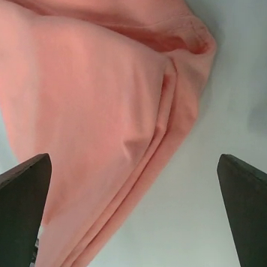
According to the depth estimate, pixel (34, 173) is 5 inches from the camera.
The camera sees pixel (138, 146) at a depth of 8 inches.
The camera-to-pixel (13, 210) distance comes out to 4 inches.
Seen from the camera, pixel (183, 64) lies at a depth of 6 inches.
